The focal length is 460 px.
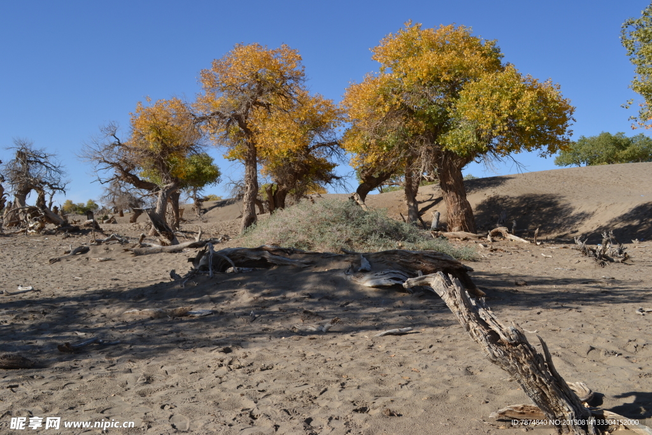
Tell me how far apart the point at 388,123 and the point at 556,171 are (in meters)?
15.8

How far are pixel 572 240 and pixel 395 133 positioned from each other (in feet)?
26.1

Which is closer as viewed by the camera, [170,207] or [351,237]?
[351,237]

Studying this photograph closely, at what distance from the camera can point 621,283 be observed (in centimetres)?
809

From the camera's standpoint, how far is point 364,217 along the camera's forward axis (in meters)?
11.7

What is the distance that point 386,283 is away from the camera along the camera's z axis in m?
6.86

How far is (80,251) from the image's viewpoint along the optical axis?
12281mm

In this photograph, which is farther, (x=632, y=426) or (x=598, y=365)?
(x=598, y=365)

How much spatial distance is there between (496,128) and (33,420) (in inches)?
537

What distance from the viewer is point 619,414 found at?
3141 millimetres

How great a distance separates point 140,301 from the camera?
695cm

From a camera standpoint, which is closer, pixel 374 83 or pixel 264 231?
pixel 264 231

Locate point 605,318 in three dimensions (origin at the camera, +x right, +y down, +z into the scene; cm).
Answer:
(341, 123, 560)

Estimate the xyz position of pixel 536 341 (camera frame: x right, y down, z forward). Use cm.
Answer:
(217, 128, 473)

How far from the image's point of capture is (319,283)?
7141 millimetres

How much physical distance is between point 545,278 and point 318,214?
5.40m

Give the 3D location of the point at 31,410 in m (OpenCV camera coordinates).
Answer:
(-2.24, 1.47, 3.50)

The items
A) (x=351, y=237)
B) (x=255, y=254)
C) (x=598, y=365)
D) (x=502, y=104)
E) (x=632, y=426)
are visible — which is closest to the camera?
(x=632, y=426)

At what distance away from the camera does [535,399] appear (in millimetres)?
2932

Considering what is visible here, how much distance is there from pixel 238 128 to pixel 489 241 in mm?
10078

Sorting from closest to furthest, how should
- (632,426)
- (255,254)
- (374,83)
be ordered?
(632,426), (255,254), (374,83)

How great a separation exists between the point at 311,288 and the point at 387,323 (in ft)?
5.32

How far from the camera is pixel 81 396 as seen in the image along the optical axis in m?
3.77
